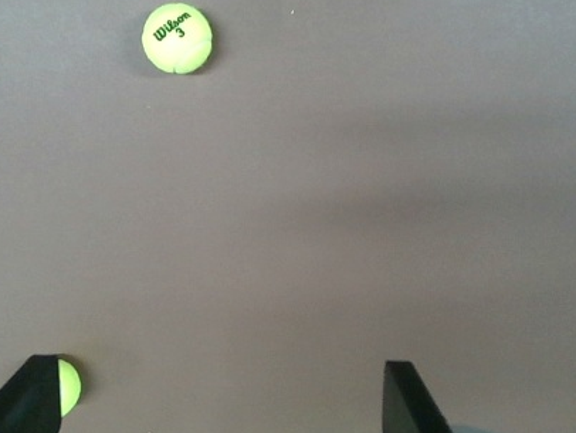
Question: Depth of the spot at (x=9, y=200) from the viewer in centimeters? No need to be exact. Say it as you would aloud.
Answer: Sixty centimetres.

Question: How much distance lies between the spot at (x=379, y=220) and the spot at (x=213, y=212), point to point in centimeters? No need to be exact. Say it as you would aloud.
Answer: Nineteen centimetres.

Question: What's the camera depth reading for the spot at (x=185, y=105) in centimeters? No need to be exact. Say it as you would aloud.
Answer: Fifty-nine centimetres.

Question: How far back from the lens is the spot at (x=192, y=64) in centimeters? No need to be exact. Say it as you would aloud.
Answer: Fifty-three centimetres.

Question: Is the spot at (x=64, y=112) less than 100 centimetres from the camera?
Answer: Yes.

